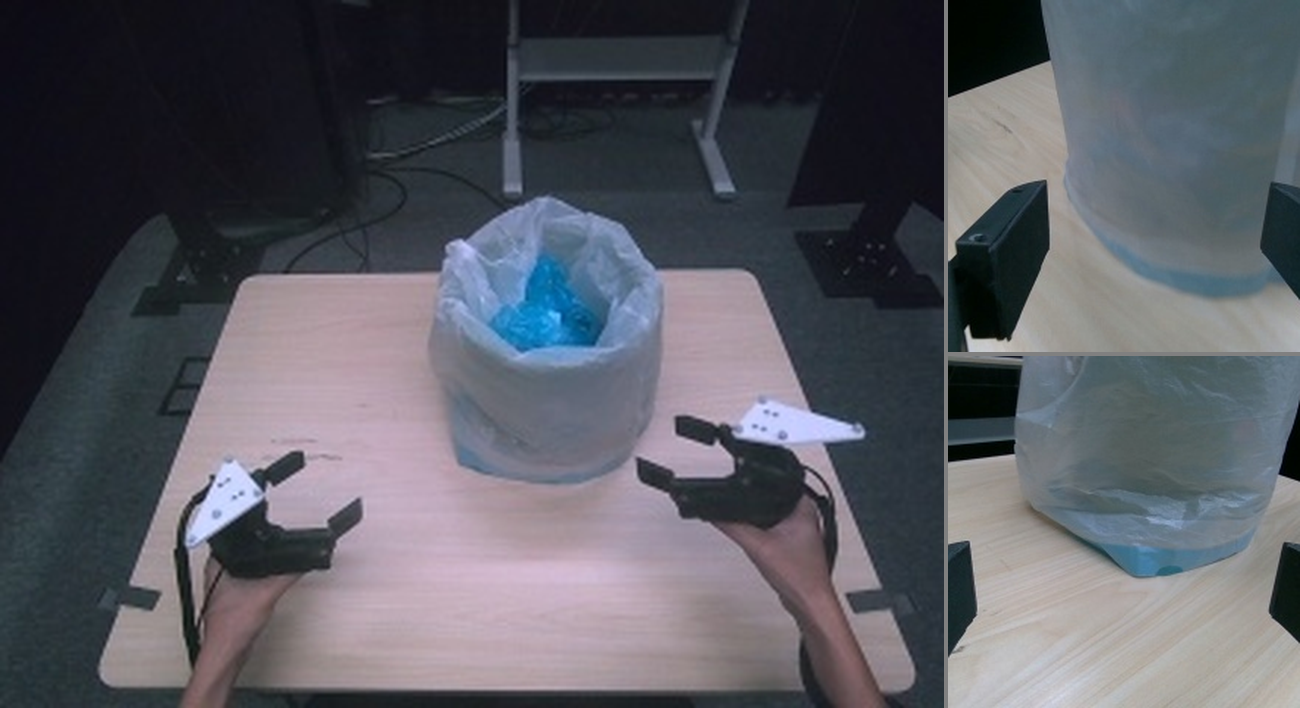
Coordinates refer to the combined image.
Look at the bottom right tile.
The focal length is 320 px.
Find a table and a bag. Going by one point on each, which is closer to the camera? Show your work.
Table: at (1077, 626), depth ≈ 22.2 cm
Bag: at (1151, 452), depth ≈ 24.5 cm
Depths: 22.2 < 24.5
Answer: table
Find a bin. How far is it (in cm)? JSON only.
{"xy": [1165, 562], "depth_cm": 27.7}
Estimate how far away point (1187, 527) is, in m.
0.270
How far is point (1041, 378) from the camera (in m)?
0.274
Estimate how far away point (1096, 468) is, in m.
0.262
